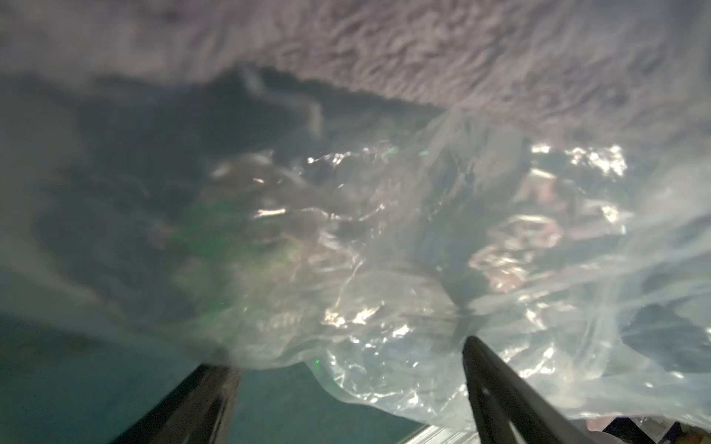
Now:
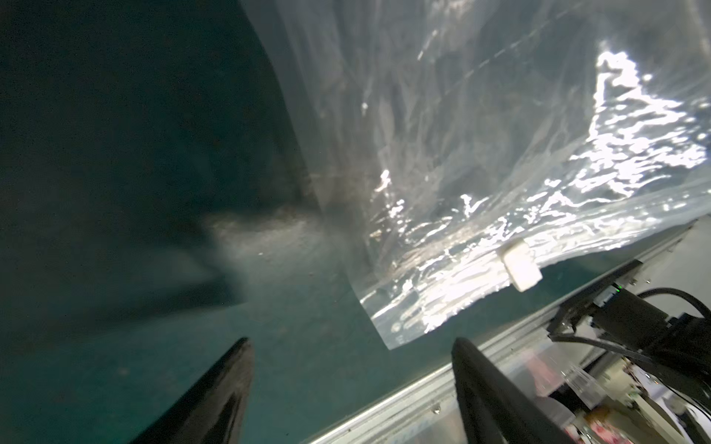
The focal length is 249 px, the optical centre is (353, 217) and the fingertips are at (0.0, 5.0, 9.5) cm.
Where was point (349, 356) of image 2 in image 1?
[324, 421]
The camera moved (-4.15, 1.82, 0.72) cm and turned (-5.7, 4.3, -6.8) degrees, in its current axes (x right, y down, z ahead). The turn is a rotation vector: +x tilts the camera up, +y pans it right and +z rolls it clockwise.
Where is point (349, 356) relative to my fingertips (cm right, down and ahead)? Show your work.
Match in image 1: (324, 421)
Lens distortion: small
With the camera's turn undone = (324, 421) rotated by (5.7, -4.3, 6.8) degrees = (286, 380)
Shift in x = 286 − 349 = -63 px
Pixels from centre = 286 − 353 = -67 px
Depth = (focal length × move right − pixels from centre × move ahead) ÷ shift = (249 × (-4.15) − (-67) × 0.72) ÷ (-63) = (-1033.35 − (-48.24)) ÷ (-63) = -985.11 ÷ (-63) = 15.6 cm
Right of the camera ≈ -0.2 cm
Down from the camera ≈ 8.2 cm
From the fingertips = (right, down, depth) − fingertips = (-0.2, 8.2, 15.6) − (0.0, 5.0, 9.5) = (-0.2, 3.2, 6.1) cm
Would the fingertips close on that exact spot? no
